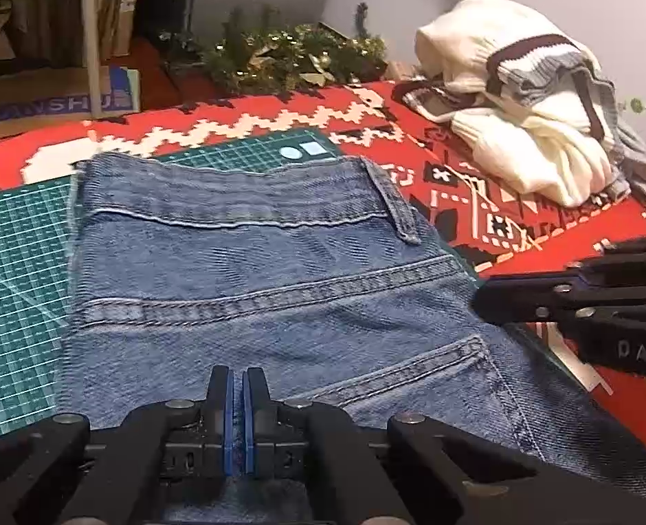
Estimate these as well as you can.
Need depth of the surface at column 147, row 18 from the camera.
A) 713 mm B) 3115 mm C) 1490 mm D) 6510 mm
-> C) 1490 mm
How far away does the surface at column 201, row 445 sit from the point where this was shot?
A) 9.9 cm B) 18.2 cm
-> A) 9.9 cm
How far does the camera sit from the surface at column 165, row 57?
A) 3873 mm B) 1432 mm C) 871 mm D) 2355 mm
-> B) 1432 mm
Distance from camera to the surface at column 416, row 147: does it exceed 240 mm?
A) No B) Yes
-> B) Yes
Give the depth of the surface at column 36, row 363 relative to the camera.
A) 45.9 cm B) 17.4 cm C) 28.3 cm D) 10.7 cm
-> B) 17.4 cm
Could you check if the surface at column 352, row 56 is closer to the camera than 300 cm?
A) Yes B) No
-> A) Yes
